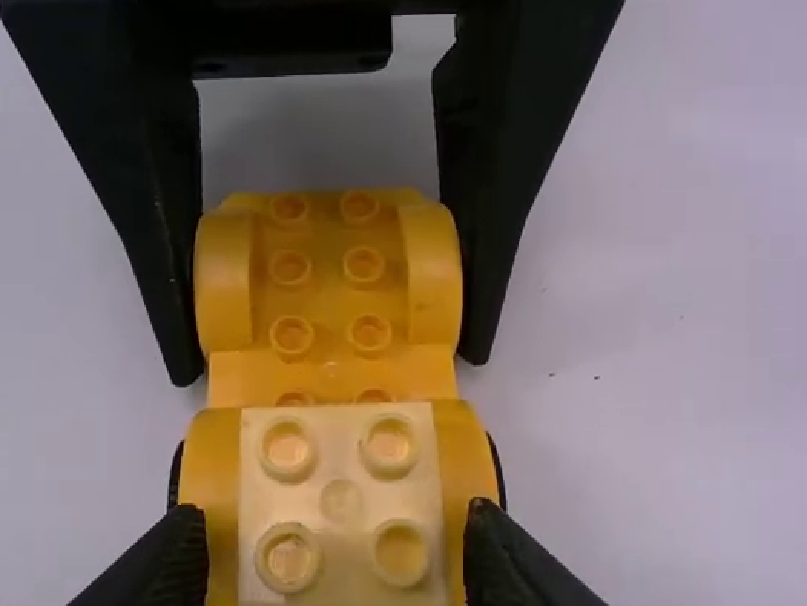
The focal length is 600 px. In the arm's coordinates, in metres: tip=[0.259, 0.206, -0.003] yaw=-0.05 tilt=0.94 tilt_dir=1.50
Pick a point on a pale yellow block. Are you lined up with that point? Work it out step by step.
Pale yellow block: at (342, 502)
Going straight down, the gripper lands at: (334, 535)
Error right in the image ≈ 0.001 m
Error up in the image ≈ 0.004 m
Image right, in the arm's axes = (cos(yaw), sin(yaw)) = (cos(-0.05), sin(-0.05)) = (0.999, -0.050)
Image up, in the arm's axes = (-sin(yaw), cos(yaw)) = (0.050, 0.999)
Move = error right × image right + error up × image up = 0.001 × (0.999, -0.050) + 0.004 × (0.050, 0.999) = (0.001, 0.004) m
Goal = tip + move = (0.259, 0.206) + (0.001, 0.004) = (0.260, 0.210) m
Length of the move = √(0.001² + 0.004²) = 0.004 m
Lined up (within 0.02 m)? 0.004 < 0.02, so yes
